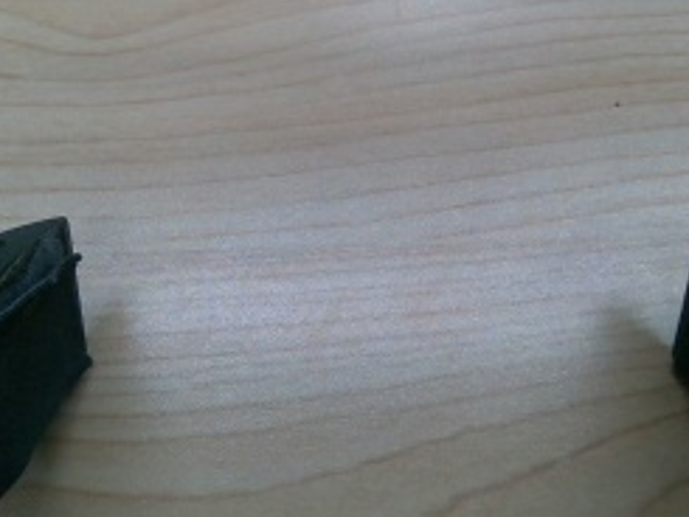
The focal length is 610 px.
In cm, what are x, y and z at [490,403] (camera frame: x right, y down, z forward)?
(2.2, 2.2, 9.5)

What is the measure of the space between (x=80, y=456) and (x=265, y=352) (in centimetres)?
3.1

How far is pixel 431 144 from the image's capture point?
0.367 feet

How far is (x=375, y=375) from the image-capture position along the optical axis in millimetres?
96

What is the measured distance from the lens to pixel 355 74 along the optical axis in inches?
4.62

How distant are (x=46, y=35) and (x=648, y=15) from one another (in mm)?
123

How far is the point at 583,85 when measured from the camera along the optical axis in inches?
4.65

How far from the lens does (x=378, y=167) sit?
0.110 meters

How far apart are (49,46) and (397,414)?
9.7 cm

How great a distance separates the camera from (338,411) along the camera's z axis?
0.093 meters

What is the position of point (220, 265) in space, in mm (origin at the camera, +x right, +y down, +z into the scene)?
(-21, 1, 102)

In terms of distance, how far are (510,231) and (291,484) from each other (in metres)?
0.054

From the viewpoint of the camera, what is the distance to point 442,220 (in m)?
0.106

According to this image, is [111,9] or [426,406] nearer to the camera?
[426,406]

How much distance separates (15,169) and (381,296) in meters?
0.069

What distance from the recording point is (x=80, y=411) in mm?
92

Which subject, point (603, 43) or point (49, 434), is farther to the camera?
point (603, 43)

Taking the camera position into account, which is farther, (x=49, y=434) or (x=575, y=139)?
(x=575, y=139)

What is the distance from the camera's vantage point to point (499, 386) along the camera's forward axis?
96 millimetres

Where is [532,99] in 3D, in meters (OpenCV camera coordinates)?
(0.036, -0.030, 0.116)
